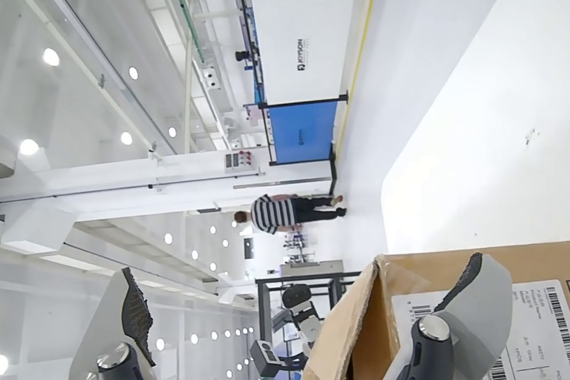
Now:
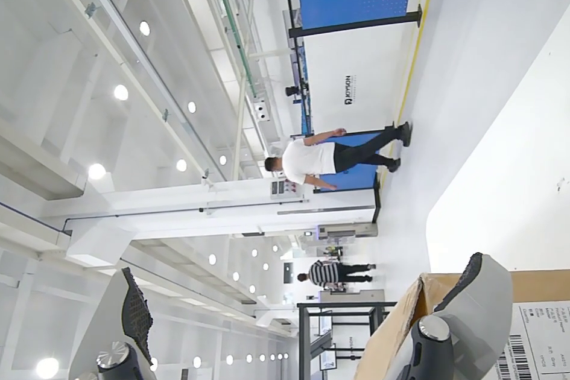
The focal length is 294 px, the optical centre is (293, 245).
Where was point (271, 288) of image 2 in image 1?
[232, 265]
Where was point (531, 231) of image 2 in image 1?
[492, 196]
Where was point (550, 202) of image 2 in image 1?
[514, 164]
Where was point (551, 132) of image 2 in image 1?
[516, 84]
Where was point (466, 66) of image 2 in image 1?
[422, 31]
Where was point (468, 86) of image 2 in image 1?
[424, 52]
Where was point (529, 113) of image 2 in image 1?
[492, 63]
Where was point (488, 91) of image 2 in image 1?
[444, 58]
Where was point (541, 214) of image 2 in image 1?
[504, 177]
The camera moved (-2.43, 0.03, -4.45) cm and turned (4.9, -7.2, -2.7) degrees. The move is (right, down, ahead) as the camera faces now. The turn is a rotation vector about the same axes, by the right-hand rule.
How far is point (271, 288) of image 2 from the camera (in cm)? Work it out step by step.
Same point in image 1: (232, 265)
Lens distortion: small
Without the rotation = (232, 265) rotated by (-4.9, 7.2, 2.7) degrees = (268, 288)
Parallax in x = 268 - 271 = -3 px, too small to triangulate
Depth by eye ≈ 661.4 cm
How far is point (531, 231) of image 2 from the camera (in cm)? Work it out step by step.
Same point in image 1: (492, 196)
Lens distortion: too large to triangulate
Depth by eye ≈ 30.7 cm
